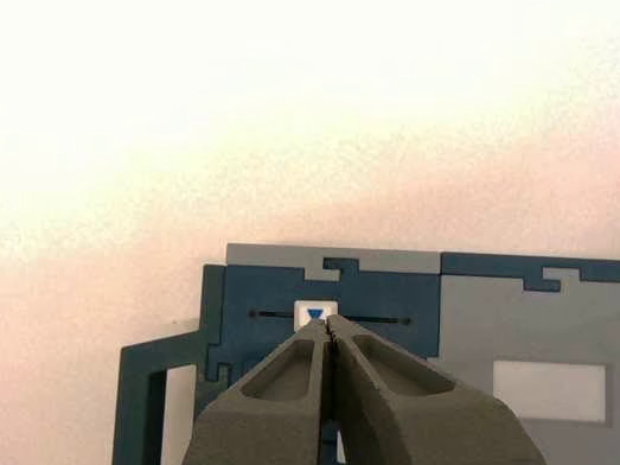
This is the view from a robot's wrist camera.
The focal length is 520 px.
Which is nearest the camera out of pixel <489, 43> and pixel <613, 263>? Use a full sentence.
Weighing pixel <489, 43> against pixel <613, 263> for camera distance, the nearer is pixel <613, 263>.
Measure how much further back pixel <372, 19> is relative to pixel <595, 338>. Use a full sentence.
With pixel <595, 338> set to zero depth, pixel <372, 19> sits at 11.8 cm.
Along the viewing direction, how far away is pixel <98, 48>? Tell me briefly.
Looking through the camera, pixel <98, 48> is about 34.9 cm away.
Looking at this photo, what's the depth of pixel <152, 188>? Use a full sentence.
From the look of it, pixel <152, 188> is 33.3 cm from the camera.
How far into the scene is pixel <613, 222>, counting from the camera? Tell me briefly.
The camera is separated from pixel <613, 222> by 32.2 cm.
